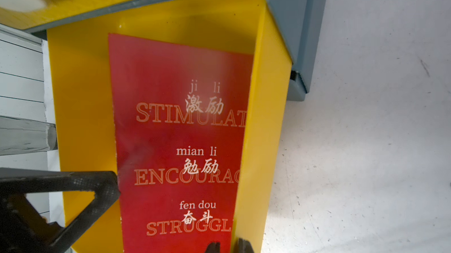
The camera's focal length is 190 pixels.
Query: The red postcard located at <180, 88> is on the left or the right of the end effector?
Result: Hmm, left.
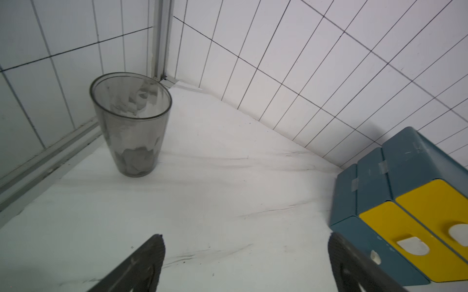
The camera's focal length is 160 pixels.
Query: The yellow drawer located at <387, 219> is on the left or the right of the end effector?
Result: Hmm, right.
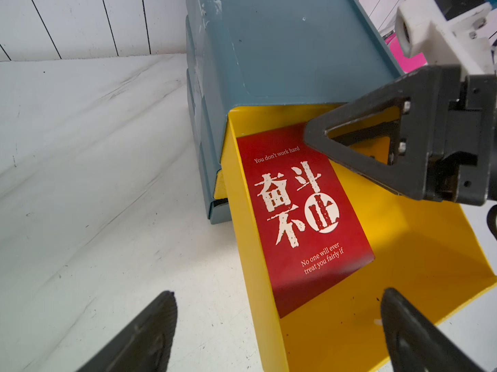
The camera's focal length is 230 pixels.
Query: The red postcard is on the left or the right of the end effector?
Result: Hmm, right.
